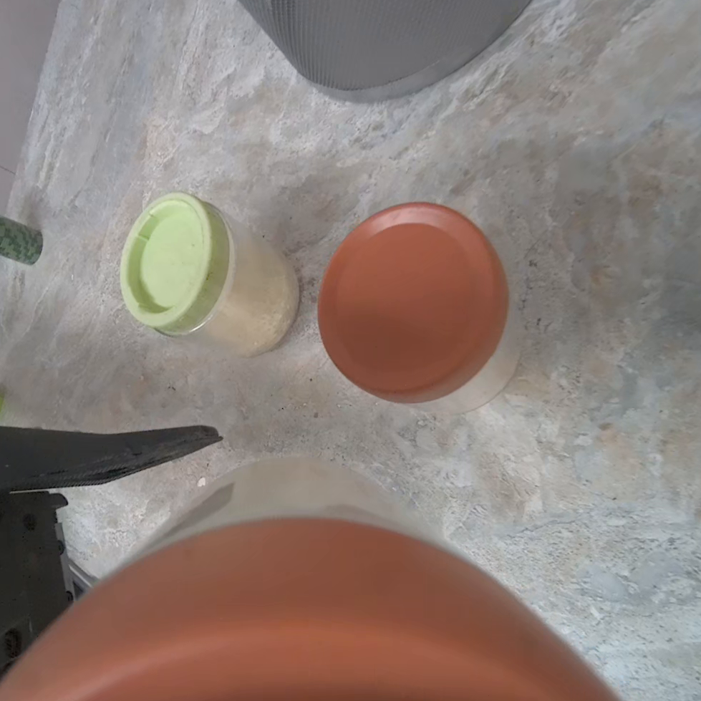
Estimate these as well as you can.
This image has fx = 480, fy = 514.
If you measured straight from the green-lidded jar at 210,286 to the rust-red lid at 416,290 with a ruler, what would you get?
approximately 12.7 centimetres

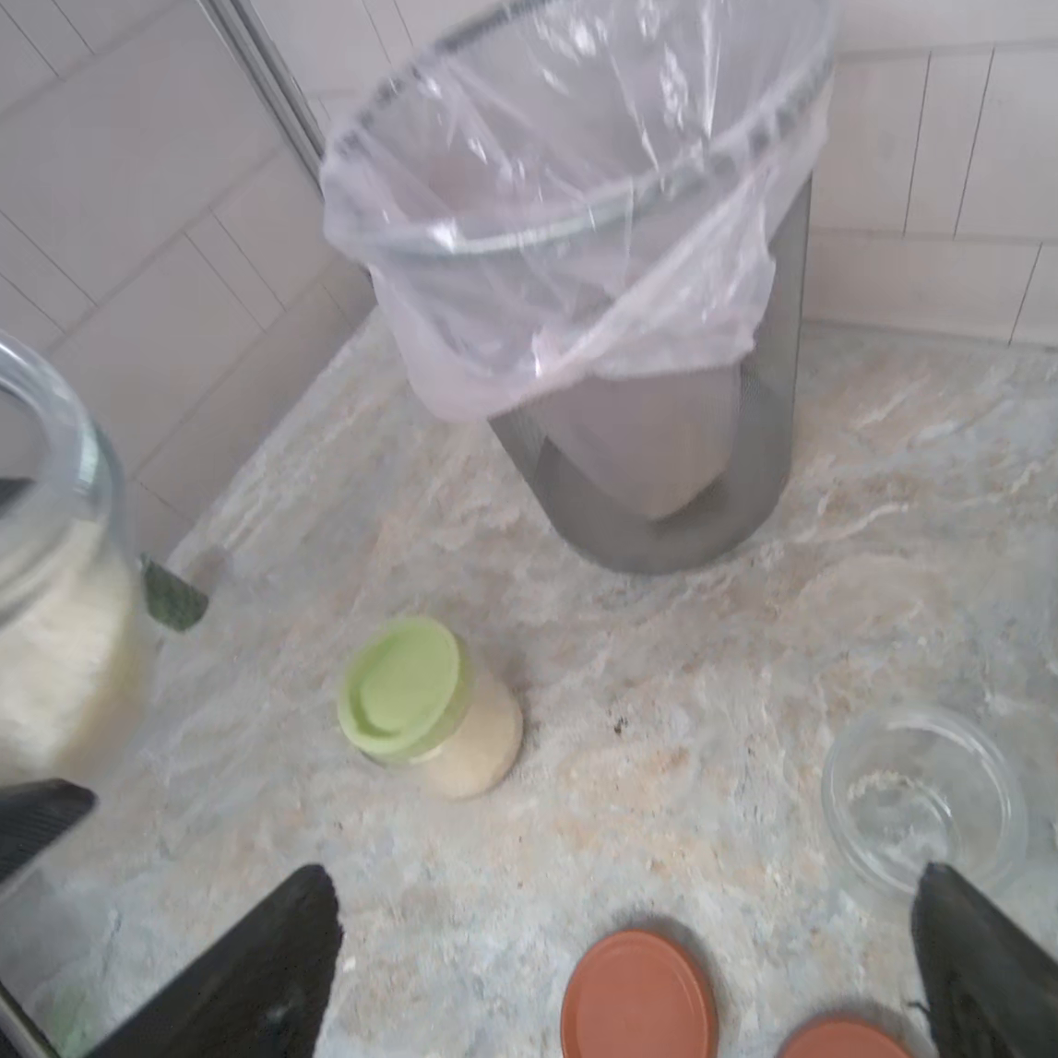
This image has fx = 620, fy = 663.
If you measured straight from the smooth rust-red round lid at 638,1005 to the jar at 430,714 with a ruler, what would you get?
approximately 18.5 centimetres

